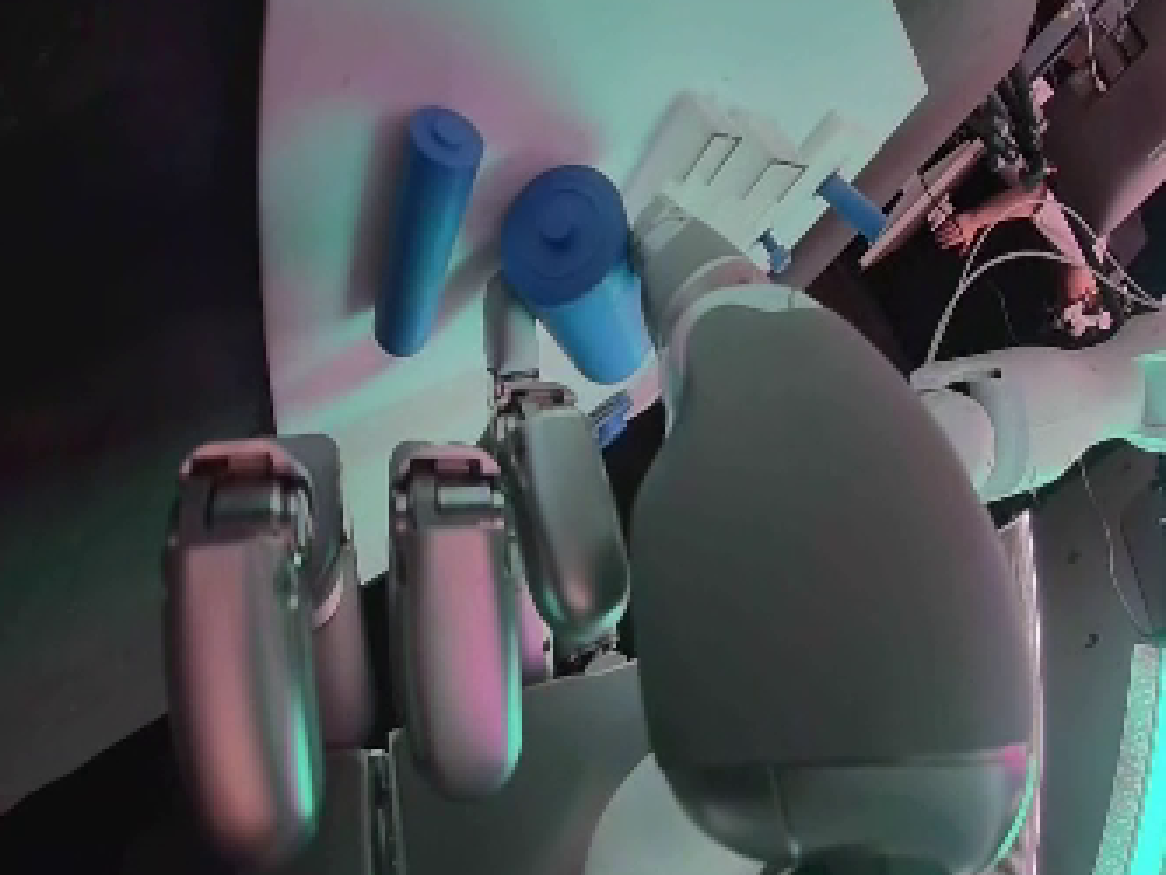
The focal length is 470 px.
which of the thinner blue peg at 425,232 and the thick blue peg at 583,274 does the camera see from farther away thick blue peg
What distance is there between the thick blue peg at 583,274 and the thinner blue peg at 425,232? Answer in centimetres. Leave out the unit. 4.7
